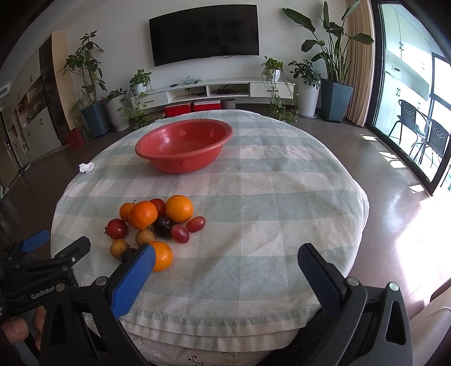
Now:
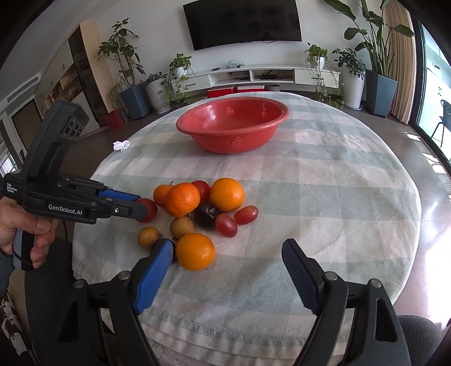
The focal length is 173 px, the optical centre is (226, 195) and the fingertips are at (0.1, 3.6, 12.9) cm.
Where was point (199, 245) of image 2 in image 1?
[158, 249]
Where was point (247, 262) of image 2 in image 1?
[199, 261]
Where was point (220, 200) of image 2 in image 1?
[174, 213]
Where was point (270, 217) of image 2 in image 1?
[215, 224]
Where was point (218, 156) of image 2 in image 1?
[171, 176]
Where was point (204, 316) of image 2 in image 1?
[170, 307]
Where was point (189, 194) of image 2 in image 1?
[148, 210]
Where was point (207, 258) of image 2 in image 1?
[166, 259]
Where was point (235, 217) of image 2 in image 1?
[187, 226]
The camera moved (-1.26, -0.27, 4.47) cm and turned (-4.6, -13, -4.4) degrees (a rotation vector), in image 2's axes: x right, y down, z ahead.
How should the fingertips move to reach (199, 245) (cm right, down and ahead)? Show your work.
Match in image 1: (158, 249)
Lens distortion: too large to triangulate
Estimated depth ≈ 14.7 cm
Right of the camera ≈ -2.3 cm
Down from the camera ≈ 4.4 cm
Offset = (right, down, depth) - fingertips = (-2.3, 4.4, 14.7) - (0.1, 3.6, 12.9) = (-2.4, 0.8, 1.8) cm
If I closed now, would that point be between the fingertips? no
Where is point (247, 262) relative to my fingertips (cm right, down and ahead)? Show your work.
Match in image 1: (199, 261)
Lens distortion: small
With the camera's turn undone = (199, 261) rotated by (4.6, 13, 4.4) degrees = (234, 244)
Disparity in y = 244 - 262 = -18 px
Pixels from centre = 244 - 195 = 49 px
Depth = (focal length × move down - pixels from centre × move ahead) / disparity = (173 × (-0.27) - 49 × 4.47) / (-18) = (-46.71 - 219.03) / (-18) = -265.74 / (-18) = 14.8 cm
Right of the camera ≈ 1.9 cm
Down from the camera ≈ 6.1 cm
Offset = (right, down, depth) - fingertips = (1.9, 6.1, 14.8) - (0.1, 3.6, 12.9) = (1.8, 2.5, 1.9) cm
If I closed now, would that point be between the fingertips? no
